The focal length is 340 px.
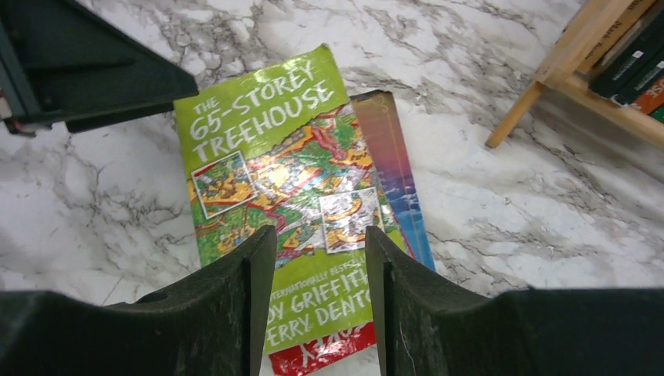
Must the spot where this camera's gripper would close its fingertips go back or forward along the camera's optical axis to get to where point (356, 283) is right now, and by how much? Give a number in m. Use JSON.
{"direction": "forward", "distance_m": 0.061}

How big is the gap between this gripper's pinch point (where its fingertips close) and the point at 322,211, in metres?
0.076

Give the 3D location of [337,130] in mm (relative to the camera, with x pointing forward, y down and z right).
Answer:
(239, -42, 2)

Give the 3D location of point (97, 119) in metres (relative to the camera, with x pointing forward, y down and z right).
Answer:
(0.247, -0.052, -0.174)

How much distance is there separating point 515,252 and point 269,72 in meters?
0.269

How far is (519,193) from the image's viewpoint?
332 millimetres

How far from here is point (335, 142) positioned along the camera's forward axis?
238 millimetres

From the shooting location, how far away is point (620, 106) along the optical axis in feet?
0.837

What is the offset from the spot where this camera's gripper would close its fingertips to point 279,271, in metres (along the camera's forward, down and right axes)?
(0.067, 0.033, -0.028)

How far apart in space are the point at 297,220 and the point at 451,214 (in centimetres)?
16.8

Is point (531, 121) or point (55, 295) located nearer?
point (55, 295)

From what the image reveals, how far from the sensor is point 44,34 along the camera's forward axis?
0.162m

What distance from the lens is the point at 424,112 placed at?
358mm

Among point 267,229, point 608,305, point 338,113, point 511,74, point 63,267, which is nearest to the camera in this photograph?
point 608,305

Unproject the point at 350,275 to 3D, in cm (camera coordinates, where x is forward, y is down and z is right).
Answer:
(21.2, 5.3, 1.0)

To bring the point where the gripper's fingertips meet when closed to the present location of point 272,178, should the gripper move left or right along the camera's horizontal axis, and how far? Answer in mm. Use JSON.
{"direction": "left", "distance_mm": 36}

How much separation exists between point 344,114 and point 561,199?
24.2cm

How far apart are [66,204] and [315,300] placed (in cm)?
27.4

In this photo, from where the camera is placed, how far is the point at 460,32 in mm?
393

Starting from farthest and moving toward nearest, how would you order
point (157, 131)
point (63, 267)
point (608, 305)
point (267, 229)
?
point (157, 131) > point (63, 267) > point (267, 229) > point (608, 305)

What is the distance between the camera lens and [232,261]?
0.101 m

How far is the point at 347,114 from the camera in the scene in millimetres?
240

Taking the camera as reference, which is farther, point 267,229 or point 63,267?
point 63,267

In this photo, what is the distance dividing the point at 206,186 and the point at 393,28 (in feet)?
0.948

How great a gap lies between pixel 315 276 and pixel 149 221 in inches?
7.65

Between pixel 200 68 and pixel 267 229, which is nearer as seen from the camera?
pixel 267 229

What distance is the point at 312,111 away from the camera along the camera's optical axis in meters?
0.247
